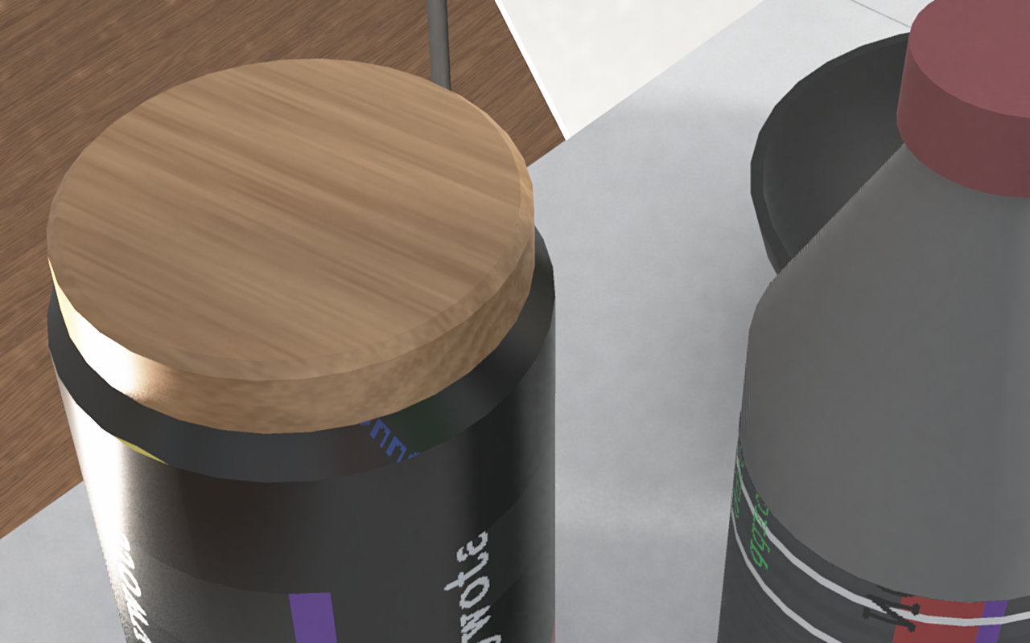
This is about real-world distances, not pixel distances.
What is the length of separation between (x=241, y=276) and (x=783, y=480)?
0.086 metres

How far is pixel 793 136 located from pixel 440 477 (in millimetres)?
216

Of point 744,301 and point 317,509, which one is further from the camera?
point 744,301

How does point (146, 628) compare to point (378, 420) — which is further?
point (146, 628)

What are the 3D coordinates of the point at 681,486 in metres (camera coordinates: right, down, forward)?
(0.039, 0.039, 0.444)

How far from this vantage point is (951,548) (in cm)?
27.0

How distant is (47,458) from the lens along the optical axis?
2264mm

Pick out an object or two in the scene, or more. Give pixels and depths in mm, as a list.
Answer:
- jar [311, 362]: 265 mm

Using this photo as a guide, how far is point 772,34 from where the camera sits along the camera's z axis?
572 millimetres

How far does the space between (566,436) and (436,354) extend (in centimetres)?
18.6

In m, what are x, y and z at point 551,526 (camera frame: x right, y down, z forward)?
(0.006, 0.036, 0.334)

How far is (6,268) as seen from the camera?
8.223 ft

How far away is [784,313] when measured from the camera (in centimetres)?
28.2

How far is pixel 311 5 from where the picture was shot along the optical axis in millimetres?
2931

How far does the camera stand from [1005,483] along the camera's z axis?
0.263 meters

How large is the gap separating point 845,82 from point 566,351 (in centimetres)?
9.9

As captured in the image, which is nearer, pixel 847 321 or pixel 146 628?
pixel 847 321

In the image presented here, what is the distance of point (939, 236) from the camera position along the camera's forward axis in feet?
0.840
